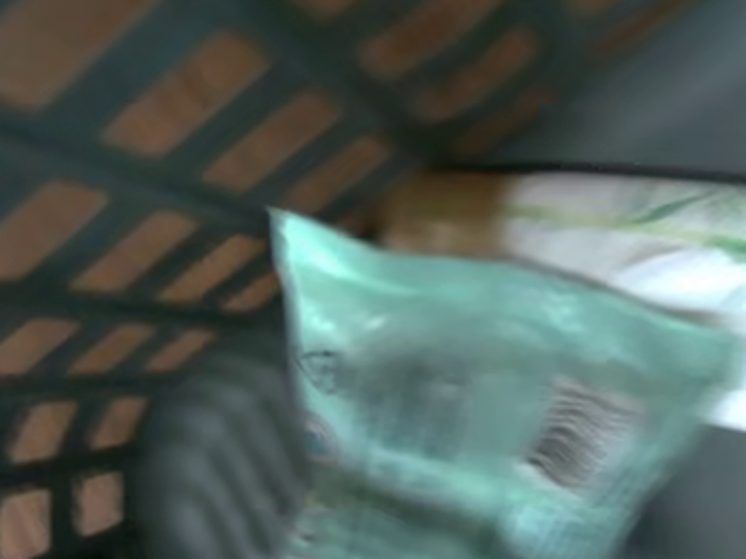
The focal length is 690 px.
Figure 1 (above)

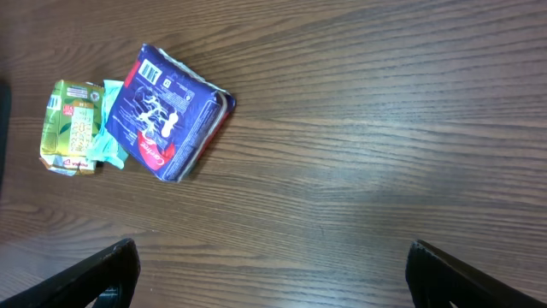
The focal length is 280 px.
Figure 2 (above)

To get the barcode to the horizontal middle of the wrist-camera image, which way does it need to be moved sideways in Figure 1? Left.
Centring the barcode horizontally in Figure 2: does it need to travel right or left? Right.
